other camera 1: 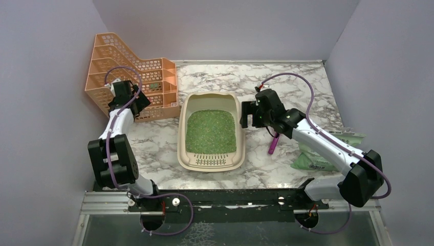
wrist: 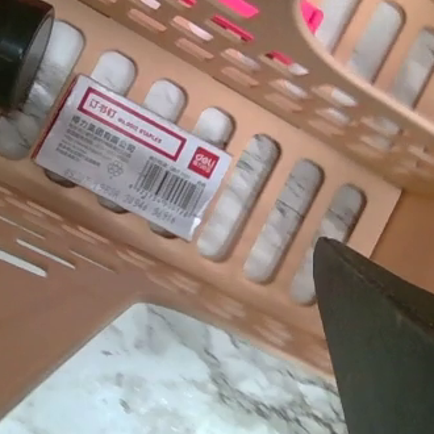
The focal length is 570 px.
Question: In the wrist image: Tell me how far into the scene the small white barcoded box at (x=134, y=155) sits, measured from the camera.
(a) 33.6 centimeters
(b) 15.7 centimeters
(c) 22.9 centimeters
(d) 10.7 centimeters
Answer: c

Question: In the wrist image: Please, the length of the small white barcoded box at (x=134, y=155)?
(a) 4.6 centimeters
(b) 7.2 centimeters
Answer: b

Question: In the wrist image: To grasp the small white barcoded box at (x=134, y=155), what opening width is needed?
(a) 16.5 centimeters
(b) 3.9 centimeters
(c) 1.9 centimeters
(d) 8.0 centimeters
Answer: b

